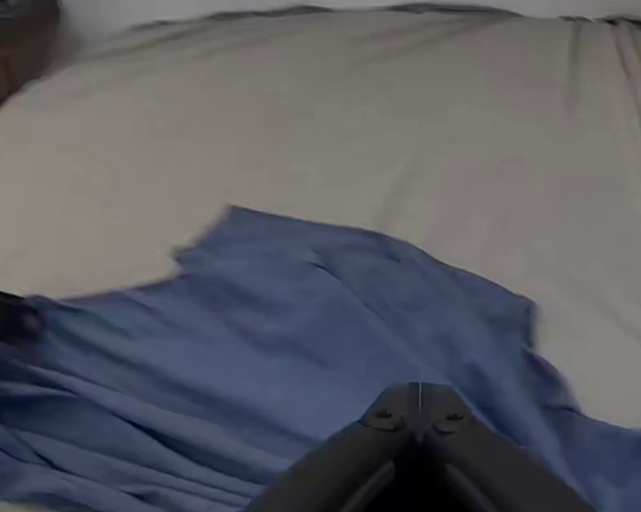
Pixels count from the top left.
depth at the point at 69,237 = 594 mm.
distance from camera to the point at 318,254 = 479 mm.
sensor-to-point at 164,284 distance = 490 mm.
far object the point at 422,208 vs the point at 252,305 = The point at 422,208.
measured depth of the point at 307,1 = 1216 mm.
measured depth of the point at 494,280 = 423 mm.
